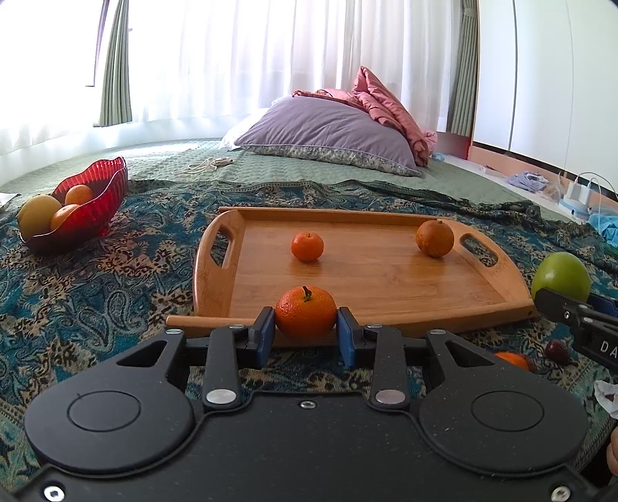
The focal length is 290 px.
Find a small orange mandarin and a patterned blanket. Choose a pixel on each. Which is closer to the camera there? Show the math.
Small orange mandarin: pixel (306, 312), depth ≈ 13.9 cm
Patterned blanket: pixel (108, 278), depth ≈ 26.0 cm
Depths: 13.9 < 26.0
Closer to the camera: small orange mandarin
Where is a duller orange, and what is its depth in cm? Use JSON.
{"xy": [435, 238], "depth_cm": 33.7}
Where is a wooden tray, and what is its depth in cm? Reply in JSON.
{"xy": [386, 278], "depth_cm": 30.2}
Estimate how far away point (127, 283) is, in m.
0.26
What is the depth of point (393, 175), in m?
0.91
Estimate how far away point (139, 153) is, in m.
1.12
